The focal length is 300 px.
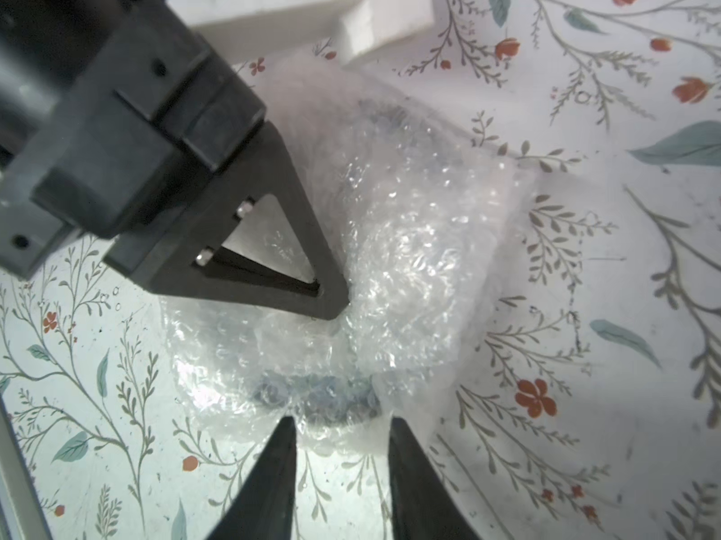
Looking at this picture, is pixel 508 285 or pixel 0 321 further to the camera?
pixel 0 321

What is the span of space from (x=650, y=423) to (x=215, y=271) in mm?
165

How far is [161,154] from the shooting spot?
66 millimetres

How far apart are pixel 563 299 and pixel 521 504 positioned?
3.03 inches

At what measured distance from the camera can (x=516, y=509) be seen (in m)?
0.122

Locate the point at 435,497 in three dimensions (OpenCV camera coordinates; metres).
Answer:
(0.016, 0.045, 0.067)

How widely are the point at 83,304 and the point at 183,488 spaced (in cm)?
15.0

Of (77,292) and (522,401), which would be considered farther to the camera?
(77,292)

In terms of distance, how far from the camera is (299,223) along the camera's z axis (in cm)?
11.1

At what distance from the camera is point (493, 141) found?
154mm

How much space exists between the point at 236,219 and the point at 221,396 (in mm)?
101

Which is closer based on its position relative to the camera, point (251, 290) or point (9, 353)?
point (251, 290)

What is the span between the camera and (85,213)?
0.212 feet

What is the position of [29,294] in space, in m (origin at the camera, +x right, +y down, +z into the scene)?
(-0.275, 0.019, 0.234)

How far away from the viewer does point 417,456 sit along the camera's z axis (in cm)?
7.8

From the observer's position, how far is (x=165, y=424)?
0.567 ft

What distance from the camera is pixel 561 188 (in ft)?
0.464
